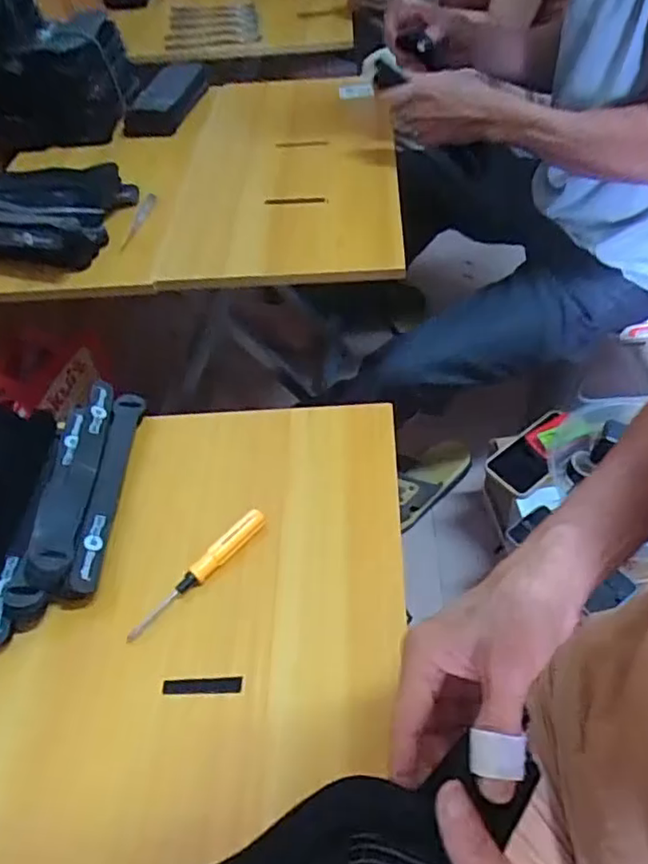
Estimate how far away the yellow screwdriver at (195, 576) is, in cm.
44.9
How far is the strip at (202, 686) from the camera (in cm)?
40.4
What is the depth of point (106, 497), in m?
0.487
